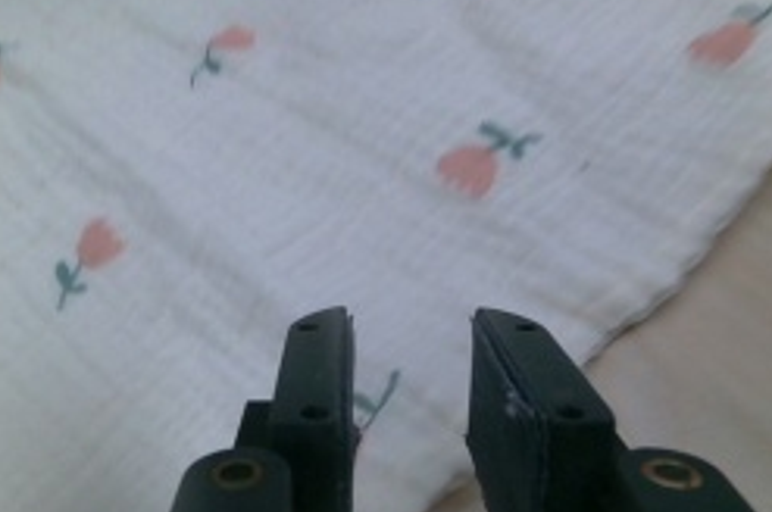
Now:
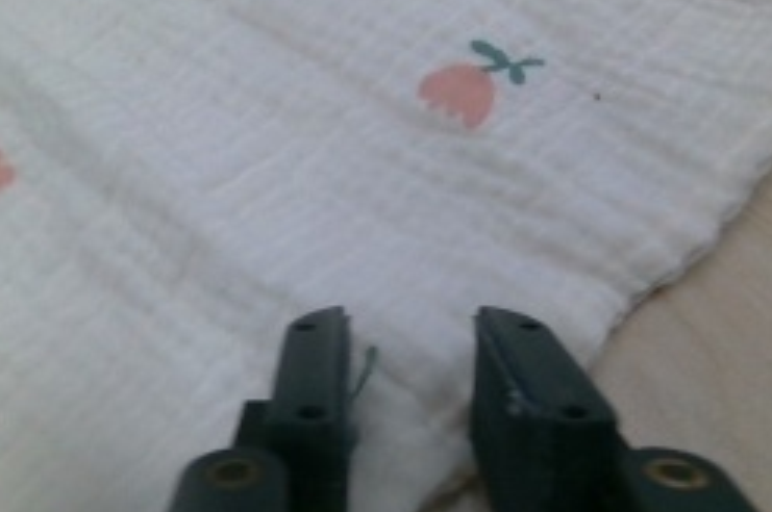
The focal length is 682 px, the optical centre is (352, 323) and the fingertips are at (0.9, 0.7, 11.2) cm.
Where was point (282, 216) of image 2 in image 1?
[327, 275]
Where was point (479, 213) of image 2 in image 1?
[483, 268]
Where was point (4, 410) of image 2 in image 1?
[119, 429]
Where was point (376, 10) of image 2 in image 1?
[404, 101]
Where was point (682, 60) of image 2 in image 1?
[658, 132]
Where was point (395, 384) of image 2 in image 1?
[412, 401]
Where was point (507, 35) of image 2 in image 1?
[511, 117]
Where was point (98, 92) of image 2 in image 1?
[186, 177]
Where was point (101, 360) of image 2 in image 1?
[190, 389]
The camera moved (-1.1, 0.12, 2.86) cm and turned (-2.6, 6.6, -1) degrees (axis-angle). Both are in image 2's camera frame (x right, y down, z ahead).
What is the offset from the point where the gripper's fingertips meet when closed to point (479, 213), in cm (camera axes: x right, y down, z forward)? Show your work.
In image 1: (483, 268)
Lens distortion: small
With the camera's turn undone = (483, 268) rotated by (2.6, -6.6, 1) degrees = (405, 239)
Parallax in x = 405 - 479 = -74 px
Pixels from centre = 405 - 352 = 53 px
Depth = (focal length · move right - pixels from centre · move ahead) / parallax = (682 · (-1.1) - 53 · 2.86) / (-74) = (-750.2 - 151.58) / (-74) = -901.78 / (-74) = 12.2 cm
Right of the camera = (x - centre x) · depth / focal length = (479 - 352) · 12.2 / 682 = 2.3 cm
Down from the camera = (y - centre y) · depth / focal length = (213 - 323) · 12.2 / 682 = -2.0 cm
From the fingertips = (right, down, depth) - fingertips = (2.3, -2.0, 12.2) - (0.9, 0.7, 11.2) = (1.4, -2.7, 1.0) cm
Between the fingers? no
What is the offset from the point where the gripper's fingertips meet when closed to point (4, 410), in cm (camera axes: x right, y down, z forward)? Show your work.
In image 1: (119, 429)
Lens distortion: small, but there's too little parallax to triangulate reliably
Estimated depth ≈ 10.7 cm
Right of the camera = (x - centre x) · depth / focal length = (4 - 352) · 10.7 / 682 = -5.5 cm
Down from the camera = (y - centre y) · depth / focal length = (410 - 323) · 10.7 / 682 = 1.4 cm
From the fingertips = (right, down, depth) - fingertips = (-5.5, 1.4, 10.7) - (0.9, 0.7, 11.2) = (-6.4, 0.7, -0.5) cm
Between the fingers? no
